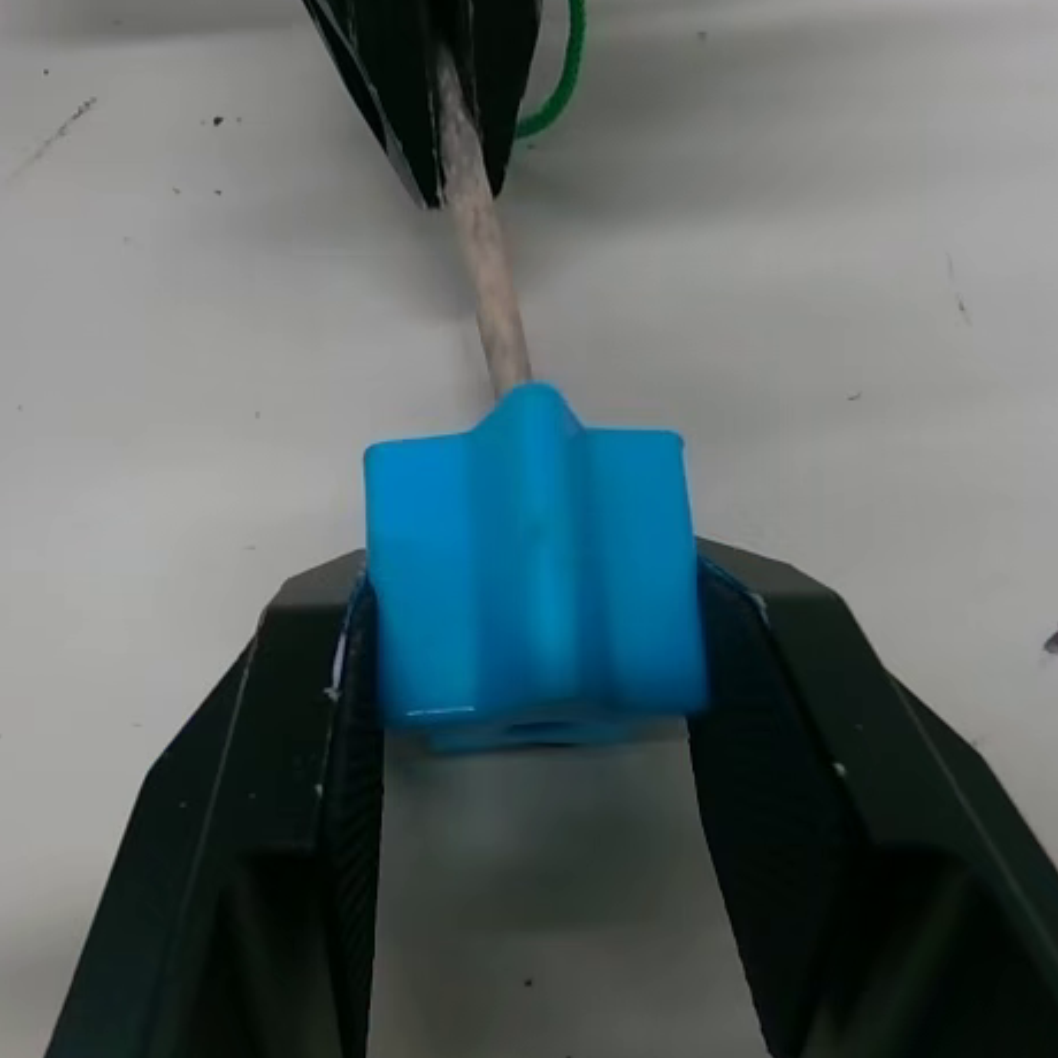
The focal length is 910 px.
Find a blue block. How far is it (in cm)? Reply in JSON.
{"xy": [527, 534], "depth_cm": 7.7}
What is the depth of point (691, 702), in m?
0.079
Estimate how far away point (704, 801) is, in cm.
8.4
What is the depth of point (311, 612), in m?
0.075
